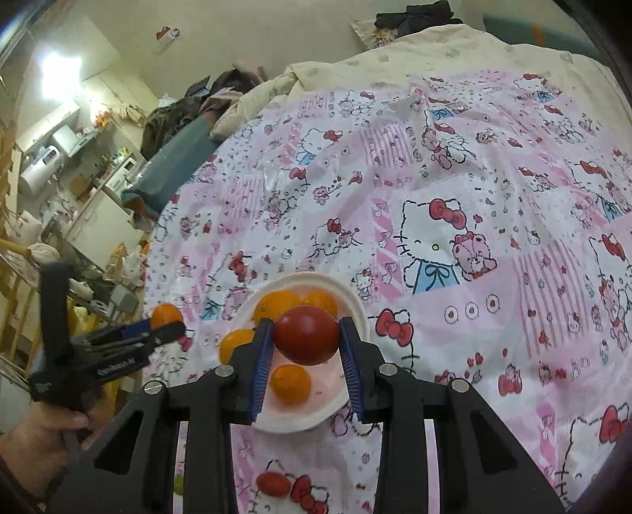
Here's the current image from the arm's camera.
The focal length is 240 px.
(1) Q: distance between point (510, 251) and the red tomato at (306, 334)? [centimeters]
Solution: 22.6 cm or so.
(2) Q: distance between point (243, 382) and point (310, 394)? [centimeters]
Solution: 19.6 cm or so.
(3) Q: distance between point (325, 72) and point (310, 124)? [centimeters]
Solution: 32.5 cm or so.
